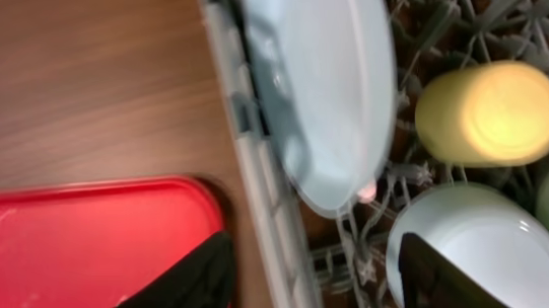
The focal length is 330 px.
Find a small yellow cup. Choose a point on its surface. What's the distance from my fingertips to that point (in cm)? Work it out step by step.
Where the fingertips would meet: at (314, 247), depth: about 9.5 cm
Small yellow cup: at (491, 113), depth: about 18.1 cm
Forward = object depth - fingertip depth = 18.1 - 9.5 = 8.6 cm
Right of the fingertips: about 9.7 cm
Down from the fingertips: about -4.2 cm
Straight-line distance = sqrt(forward^2 + right^2 + down^2) = sqrt(8.6^2 + 9.7^2 + (-4.2)^2) = 13.6 cm
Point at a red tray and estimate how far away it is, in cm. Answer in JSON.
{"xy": [89, 238], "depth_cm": 31.4}
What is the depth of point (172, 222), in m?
0.311
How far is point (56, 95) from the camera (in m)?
0.336
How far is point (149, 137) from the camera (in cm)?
32.5
